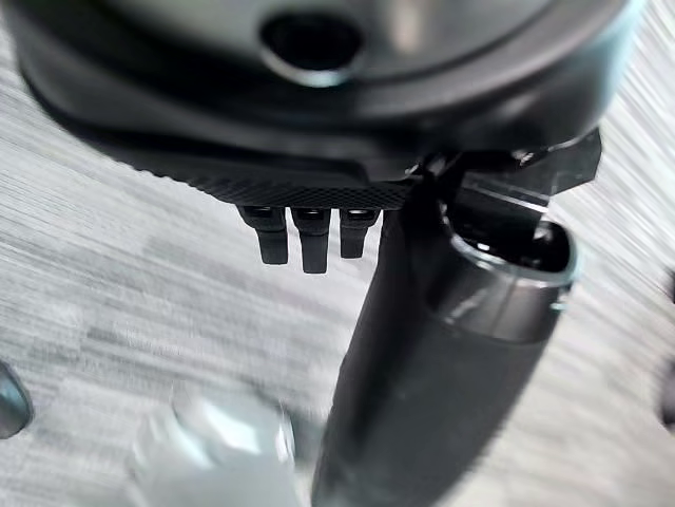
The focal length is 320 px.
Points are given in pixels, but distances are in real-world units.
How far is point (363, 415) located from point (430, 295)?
45 mm

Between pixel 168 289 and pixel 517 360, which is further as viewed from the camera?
pixel 168 289

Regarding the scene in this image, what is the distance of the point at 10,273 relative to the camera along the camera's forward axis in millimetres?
446

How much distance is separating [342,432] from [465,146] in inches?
3.49

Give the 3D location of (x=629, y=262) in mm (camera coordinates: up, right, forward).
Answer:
(9, 882, 1020)

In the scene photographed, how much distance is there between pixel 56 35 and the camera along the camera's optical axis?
0.04m

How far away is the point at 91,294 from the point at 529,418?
0.99 metres

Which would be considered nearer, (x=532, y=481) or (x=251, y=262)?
(x=251, y=262)

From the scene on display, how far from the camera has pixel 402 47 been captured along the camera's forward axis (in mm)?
48

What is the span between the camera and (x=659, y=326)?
3.559ft

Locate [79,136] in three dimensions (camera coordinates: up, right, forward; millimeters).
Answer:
(24, -51, 59)

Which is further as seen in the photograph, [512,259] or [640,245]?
[640,245]

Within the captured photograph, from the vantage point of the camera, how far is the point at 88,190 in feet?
1.58

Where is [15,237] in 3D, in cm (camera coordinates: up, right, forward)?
(4.0, -48.1, 44.9)

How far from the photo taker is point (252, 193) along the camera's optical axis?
0.270 ft

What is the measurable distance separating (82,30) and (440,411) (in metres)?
0.10

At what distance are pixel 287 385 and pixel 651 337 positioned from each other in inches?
47.83

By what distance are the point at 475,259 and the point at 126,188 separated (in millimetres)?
589

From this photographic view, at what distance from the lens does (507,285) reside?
6.5 centimetres

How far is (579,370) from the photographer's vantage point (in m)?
0.91

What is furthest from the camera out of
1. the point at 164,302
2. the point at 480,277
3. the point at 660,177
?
the point at 660,177

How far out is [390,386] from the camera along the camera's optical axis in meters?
0.08

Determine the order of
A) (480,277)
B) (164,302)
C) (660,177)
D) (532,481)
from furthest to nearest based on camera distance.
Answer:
(660,177)
(532,481)
(164,302)
(480,277)
